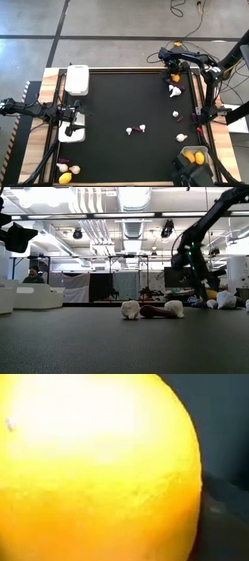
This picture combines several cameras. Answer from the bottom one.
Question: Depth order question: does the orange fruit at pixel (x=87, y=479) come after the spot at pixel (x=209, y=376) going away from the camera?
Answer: No.

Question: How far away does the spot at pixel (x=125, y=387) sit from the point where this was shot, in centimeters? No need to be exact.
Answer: 8 centimeters.

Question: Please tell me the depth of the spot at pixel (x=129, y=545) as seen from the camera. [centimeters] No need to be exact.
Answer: 8 centimeters.

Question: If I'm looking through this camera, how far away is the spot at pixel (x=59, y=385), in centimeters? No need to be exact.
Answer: 8 centimeters.

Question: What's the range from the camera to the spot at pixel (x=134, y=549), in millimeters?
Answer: 80 millimeters.

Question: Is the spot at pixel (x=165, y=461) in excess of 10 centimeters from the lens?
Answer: No.

